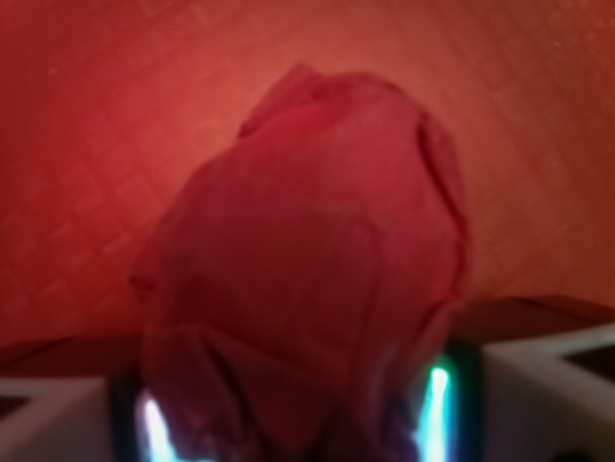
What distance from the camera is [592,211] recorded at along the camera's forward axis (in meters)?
0.080

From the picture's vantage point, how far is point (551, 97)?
79mm

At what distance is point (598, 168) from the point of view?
80mm

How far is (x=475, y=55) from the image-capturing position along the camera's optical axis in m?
0.076

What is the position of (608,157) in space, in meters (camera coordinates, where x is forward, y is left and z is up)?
(0.080, -0.077, 0.019)

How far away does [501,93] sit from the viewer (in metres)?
0.077

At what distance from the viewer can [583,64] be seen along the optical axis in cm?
8.0

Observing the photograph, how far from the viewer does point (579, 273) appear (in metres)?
0.079

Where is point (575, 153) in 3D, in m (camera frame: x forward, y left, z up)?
(0.079, -0.066, 0.019)

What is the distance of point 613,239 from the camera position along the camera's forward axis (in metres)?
0.080

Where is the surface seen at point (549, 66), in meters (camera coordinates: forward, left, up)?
(0.079, -0.060, 0.041)

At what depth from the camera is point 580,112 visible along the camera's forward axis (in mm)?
80
